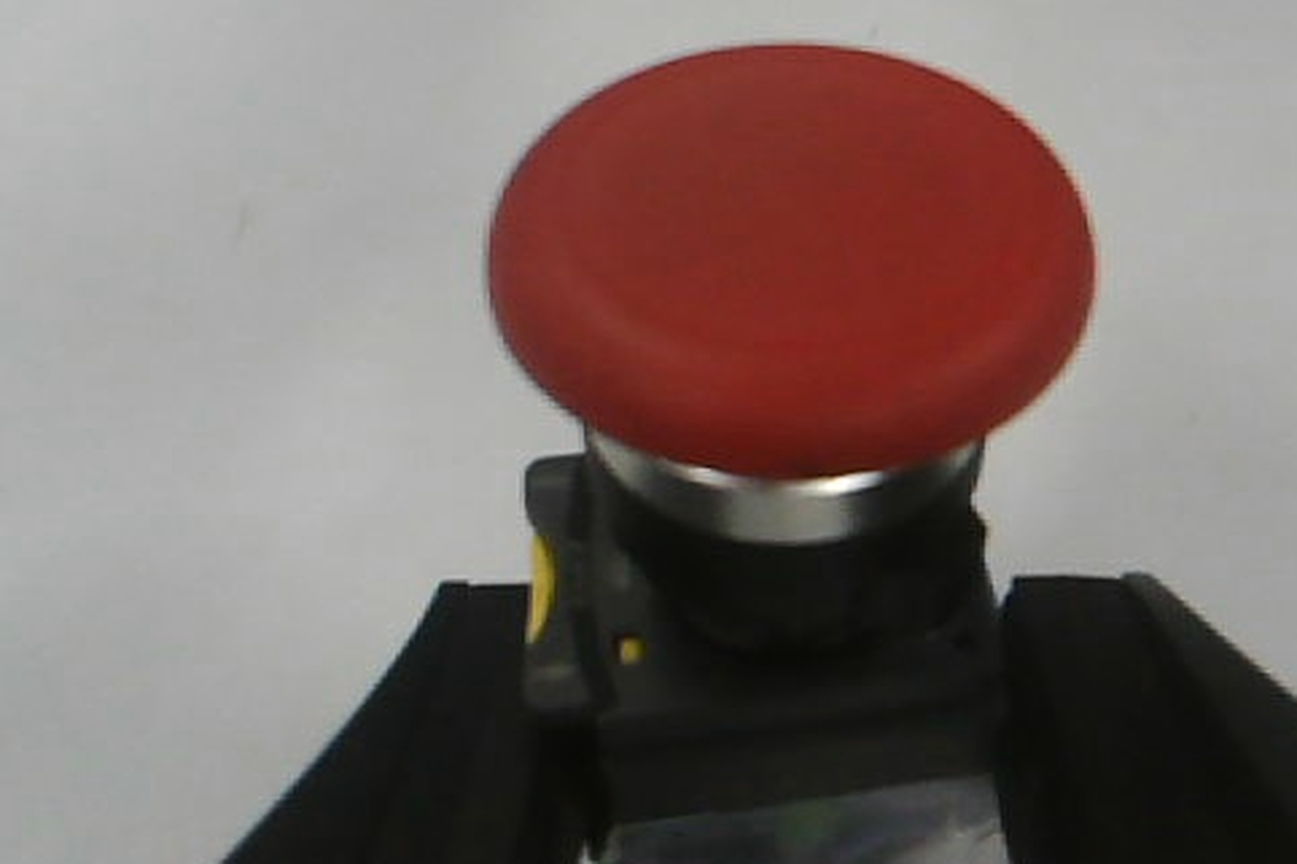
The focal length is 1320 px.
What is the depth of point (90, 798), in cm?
14.8
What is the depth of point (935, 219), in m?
0.084
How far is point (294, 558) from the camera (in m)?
0.167
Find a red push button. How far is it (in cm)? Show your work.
Location: (787, 262)
Edge pixels: (491, 262), (1093, 262)
Span in pixels = 1093 - 491 = 602 px
Actual span ≈ 3.8 cm
Depth = focal length × actual span / span in pixels = 1320 × 3.8 / 602 = 8.3 cm
